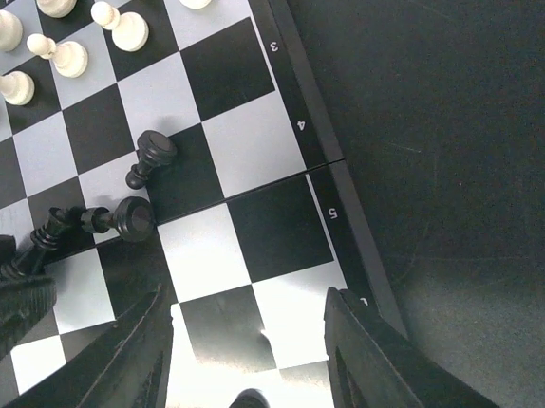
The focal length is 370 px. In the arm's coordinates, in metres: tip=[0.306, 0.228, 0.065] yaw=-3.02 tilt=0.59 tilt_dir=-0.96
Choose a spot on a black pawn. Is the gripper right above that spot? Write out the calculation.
Black pawn: pixel (158, 151)
Where the gripper would land: (281, 280)
Offset right in the image ≈ -0.043 m
Offset up in the image ≈ 0.047 m
Image right, in the arm's axes = (cos(yaw), sin(yaw)) = (cos(-3.02), sin(-3.02)) = (-0.993, -0.121)
Image up, in the arm's axes = (-sin(yaw), cos(yaw)) = (0.121, -0.993)
Move = offset right · image right + offset up · image up = -0.043 · (-0.993, -0.121) + 0.047 · (0.121, -0.993) = (0.048, -0.041) m
New position = tip + move = (0.306, 0.228) + (0.048, -0.041) = (0.354, 0.187) m
Length of the move = √(0.048² + (-0.041)²) = 0.063 m
Lined up (within 0.02 m)? 0.063 ≥ 0.02, so no
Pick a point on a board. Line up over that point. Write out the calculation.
Board: pixel (251, 244)
Where the gripper would land: (281, 280)
Offset right in the image ≈ -0.011 m
Offset up in the image ≈ 0.012 m
Image right, in the arm's axes = (cos(yaw), sin(yaw)) = (cos(-3.02), sin(-3.02)) = (-0.993, -0.121)
Image up, in the arm's axes = (-sin(yaw), cos(yaw)) = (0.121, -0.993)
Move = offset right · image right + offset up · image up = -0.011 · (-0.993, -0.121) + 0.012 · (0.121, -0.993) = (0.012, -0.011) m
New position = tip + move = (0.306, 0.228) + (0.012, -0.011) = (0.318, 0.217) m
Length of the move = √(0.012² + (-0.011)²) = 0.016 m
Lined up already (within 0.02 m)? 0.016 < 0.02, so yes
